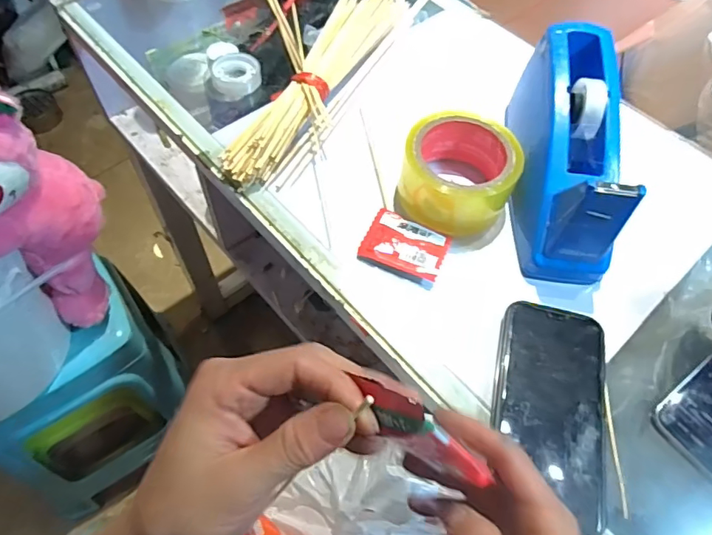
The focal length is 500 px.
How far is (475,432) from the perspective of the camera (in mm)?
275

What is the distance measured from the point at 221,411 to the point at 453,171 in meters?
0.355

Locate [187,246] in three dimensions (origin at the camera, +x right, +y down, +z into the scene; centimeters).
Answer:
(-35.1, -4.4, 104.9)

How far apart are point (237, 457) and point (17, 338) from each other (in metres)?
0.552

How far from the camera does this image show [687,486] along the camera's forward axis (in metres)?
0.389

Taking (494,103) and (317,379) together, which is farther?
(494,103)

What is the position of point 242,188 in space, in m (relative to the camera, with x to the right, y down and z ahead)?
(-0.104, -0.073, 0.459)

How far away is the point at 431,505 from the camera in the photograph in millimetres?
291

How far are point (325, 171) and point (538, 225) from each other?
0.202 meters

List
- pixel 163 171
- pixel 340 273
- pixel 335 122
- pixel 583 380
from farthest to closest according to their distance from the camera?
pixel 163 171, pixel 335 122, pixel 340 273, pixel 583 380

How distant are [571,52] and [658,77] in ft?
2.516

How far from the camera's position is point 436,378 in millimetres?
381

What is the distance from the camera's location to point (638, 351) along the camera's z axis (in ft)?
1.585

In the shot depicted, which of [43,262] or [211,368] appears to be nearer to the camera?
[211,368]

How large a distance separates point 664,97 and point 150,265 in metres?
1.225

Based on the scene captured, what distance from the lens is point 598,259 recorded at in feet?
1.338

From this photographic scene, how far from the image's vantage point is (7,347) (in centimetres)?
60.7

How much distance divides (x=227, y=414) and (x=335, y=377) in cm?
4.8

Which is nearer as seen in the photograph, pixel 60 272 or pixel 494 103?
pixel 494 103

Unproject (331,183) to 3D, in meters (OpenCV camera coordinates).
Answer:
(-0.023, -0.080, 0.477)

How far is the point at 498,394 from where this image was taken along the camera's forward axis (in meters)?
0.368

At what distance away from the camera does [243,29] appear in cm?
74.6

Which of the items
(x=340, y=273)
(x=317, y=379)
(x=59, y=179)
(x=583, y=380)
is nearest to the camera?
(x=317, y=379)
